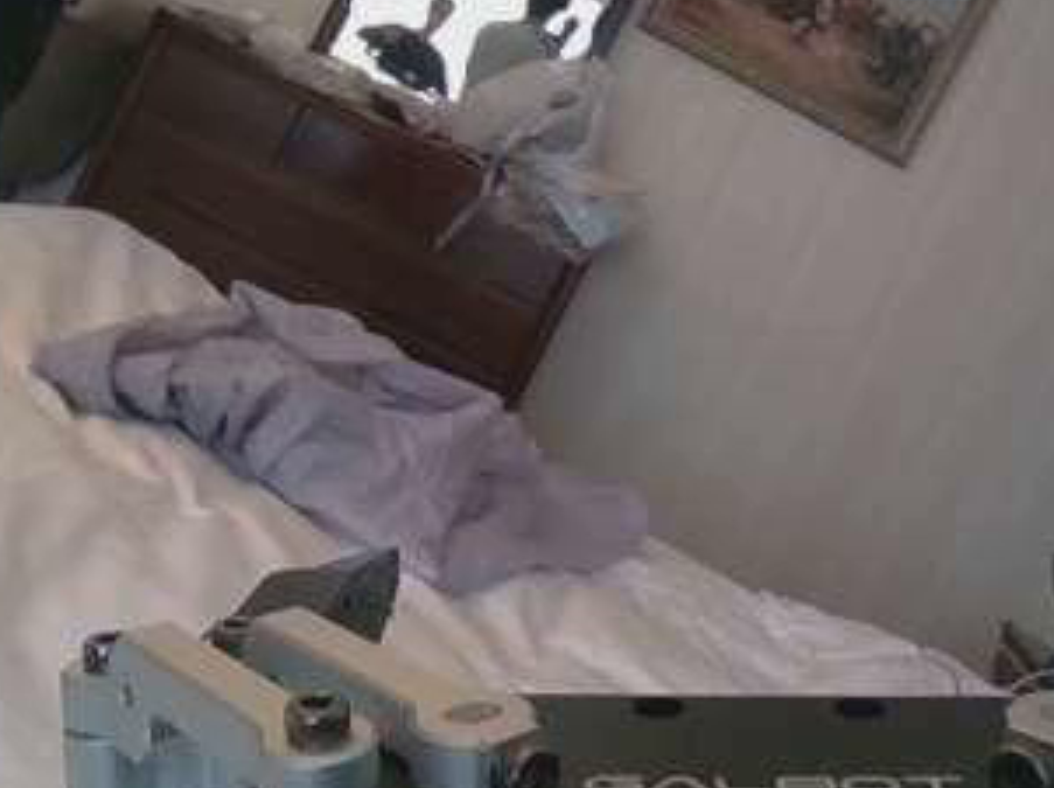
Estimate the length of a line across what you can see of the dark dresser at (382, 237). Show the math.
True size: about 113.2 cm
Edges: (117, 105), (555, 324)
Apparent size = sqrt((555 - 117)^2 + (324 - 105)^2) = 490 px
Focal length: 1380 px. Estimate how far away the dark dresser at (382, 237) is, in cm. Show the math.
Depth = focal length * true size / apparent size = 1380 * 113.2 / 490 = 318.8 cm
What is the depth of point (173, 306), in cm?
156.7
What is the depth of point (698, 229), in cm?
363.8
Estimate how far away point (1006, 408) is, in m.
3.63
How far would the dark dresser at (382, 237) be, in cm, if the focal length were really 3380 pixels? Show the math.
Depth = focal length * true size / apparent size = 3380 * 113.2 / 490 = 780.8 cm
